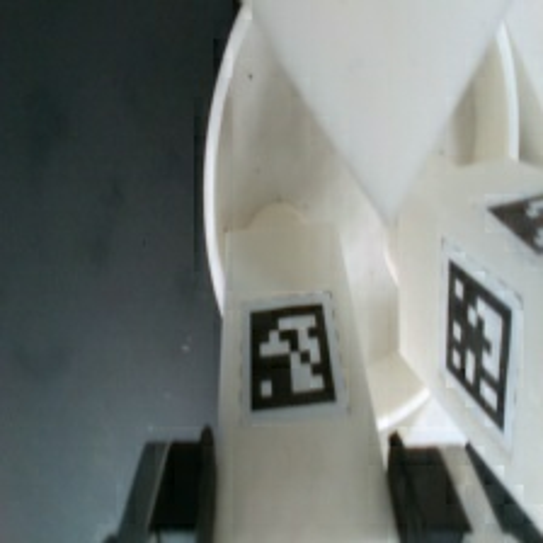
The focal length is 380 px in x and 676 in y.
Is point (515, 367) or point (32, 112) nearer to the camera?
point (515, 367)

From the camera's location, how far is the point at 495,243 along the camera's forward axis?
91mm

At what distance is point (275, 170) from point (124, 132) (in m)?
0.06

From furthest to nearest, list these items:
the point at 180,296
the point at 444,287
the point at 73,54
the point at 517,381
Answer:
the point at 180,296 → the point at 73,54 → the point at 444,287 → the point at 517,381

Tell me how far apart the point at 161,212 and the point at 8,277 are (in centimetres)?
6.1

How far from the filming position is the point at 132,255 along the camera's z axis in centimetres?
15.2

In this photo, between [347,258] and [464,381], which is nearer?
[464,381]

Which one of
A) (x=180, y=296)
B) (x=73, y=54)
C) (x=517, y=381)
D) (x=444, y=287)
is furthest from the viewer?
(x=180, y=296)

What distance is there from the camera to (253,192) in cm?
14.0

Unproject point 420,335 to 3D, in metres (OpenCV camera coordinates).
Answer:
(0.044, 0.012, 0.117)

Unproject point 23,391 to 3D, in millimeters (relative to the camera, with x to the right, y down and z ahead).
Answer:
(-106, 29, 161)

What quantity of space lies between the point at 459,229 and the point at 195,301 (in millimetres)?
101

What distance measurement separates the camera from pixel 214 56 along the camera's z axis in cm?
13.8

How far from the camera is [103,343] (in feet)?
0.52

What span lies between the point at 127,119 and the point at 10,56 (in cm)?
4.0

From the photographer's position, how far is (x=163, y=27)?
5.31 inches

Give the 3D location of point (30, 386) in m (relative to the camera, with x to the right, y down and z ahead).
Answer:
(-0.103, 0.028, 0.161)

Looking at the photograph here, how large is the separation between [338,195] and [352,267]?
0.69 inches

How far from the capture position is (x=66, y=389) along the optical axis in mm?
162

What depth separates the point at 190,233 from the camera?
5.99 inches

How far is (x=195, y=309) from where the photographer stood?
0.523ft
